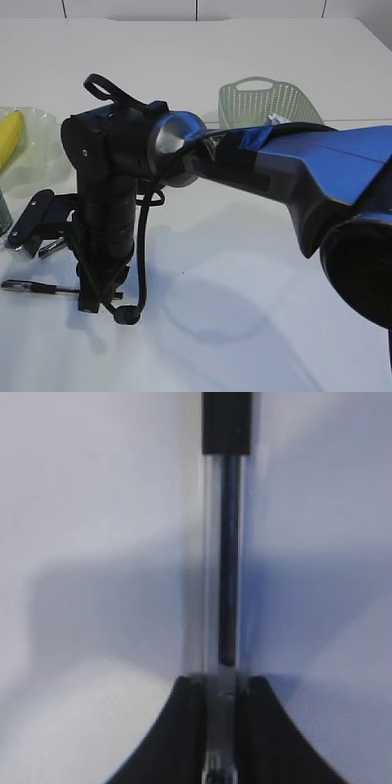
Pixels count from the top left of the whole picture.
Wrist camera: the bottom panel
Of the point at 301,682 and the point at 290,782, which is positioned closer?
the point at 290,782

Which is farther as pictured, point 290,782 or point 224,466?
point 224,466

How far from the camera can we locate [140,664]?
0.121m

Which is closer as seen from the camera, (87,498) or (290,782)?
(290,782)

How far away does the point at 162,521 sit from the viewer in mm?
113

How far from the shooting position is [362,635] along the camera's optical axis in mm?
113

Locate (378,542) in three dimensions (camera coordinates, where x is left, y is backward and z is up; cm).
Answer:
(-4.0, -10.8, 1.0)

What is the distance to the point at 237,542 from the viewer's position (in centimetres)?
10.8

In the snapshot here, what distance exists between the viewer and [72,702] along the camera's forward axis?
12.5 centimetres

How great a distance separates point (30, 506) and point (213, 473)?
0.042m

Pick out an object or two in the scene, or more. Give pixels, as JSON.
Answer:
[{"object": "clear-barrelled black pen", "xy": [227, 511]}]

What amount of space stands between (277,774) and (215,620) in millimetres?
42

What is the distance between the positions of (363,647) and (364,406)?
52 millimetres

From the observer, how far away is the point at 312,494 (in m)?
0.108

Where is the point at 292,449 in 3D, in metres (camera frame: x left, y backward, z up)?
(-0.020, -0.106, 0.029)

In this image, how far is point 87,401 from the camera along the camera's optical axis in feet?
0.358

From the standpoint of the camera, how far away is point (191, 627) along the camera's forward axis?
0.381 ft
